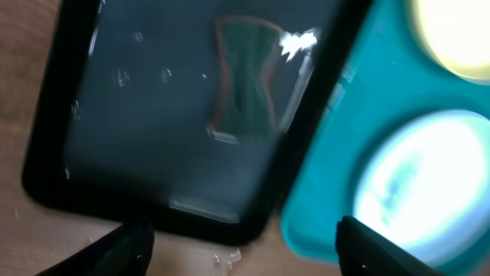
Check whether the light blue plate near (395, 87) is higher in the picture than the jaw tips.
Yes
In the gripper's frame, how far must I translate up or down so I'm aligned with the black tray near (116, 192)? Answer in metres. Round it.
0.07m down
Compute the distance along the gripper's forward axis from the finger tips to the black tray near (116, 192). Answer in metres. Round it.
0.11m
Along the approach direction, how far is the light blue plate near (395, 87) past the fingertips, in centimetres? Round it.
18cm
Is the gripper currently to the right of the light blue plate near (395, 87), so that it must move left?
No
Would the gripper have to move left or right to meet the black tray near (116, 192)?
Left
